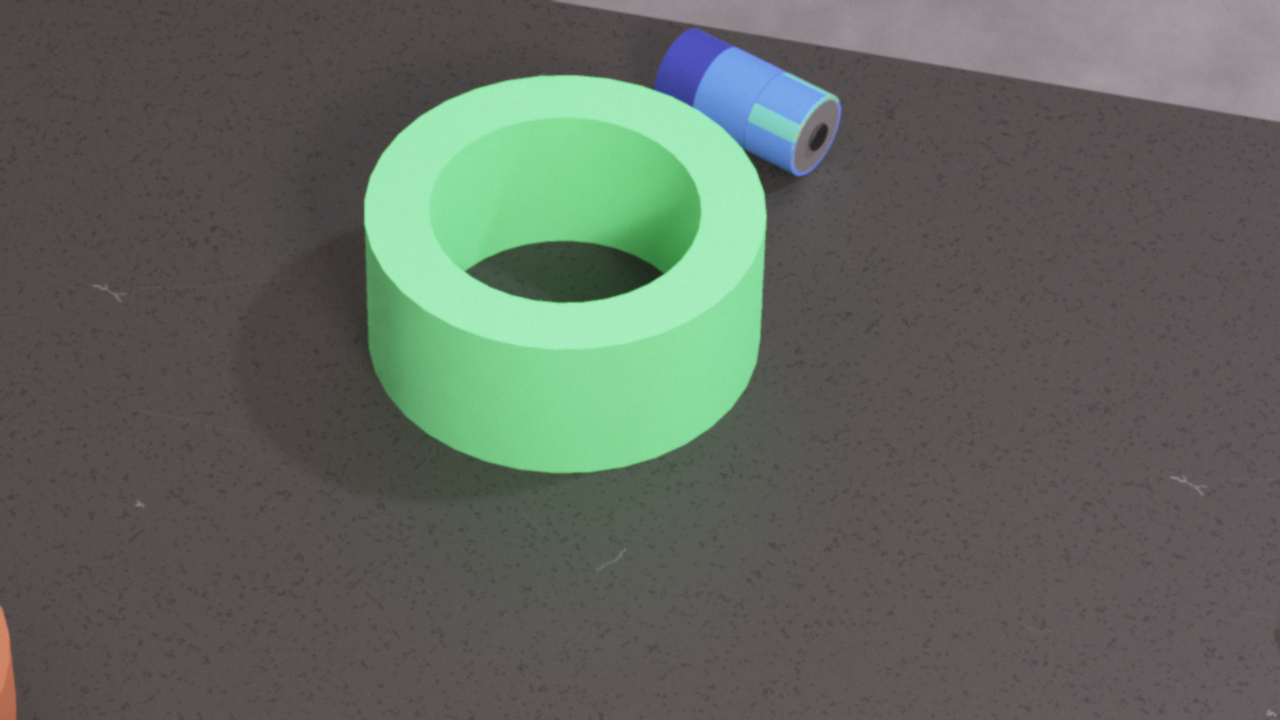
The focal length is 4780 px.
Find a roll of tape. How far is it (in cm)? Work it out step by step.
Position in the image: (564, 355)
Edge pixels: (367, 274), (762, 274)
Apparent size = 762 − 367 = 395 px
Actual size ≈ 10.9 cm
Depth = focal length × actual size / apparent size = 4780 × 10.9 / 395 = 131.9 cm
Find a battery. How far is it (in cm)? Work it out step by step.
Position in the image: (751, 100)
Edge pixels: (663, 59), (830, 143)
Apparent size = √((830 − 663)² + (143 − 59)²) = 187 px
Actual size ≈ 5.5 cm
Depth = focal length × actual size / apparent size = 4780 × 5.5 / 187 = 140.6 cm
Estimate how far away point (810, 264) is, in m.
1.386
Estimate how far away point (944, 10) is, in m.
2.505
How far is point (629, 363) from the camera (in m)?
1.299
